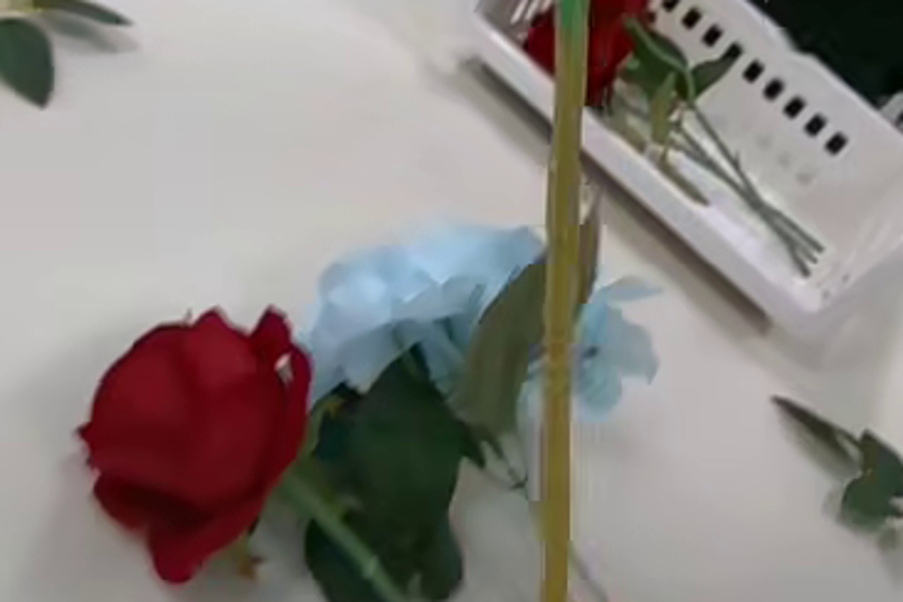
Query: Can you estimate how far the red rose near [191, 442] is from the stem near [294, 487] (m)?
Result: 0.054
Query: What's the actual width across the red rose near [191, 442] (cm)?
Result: 8.4
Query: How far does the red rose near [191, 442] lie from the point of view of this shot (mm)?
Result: 301
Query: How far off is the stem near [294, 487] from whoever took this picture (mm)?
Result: 345
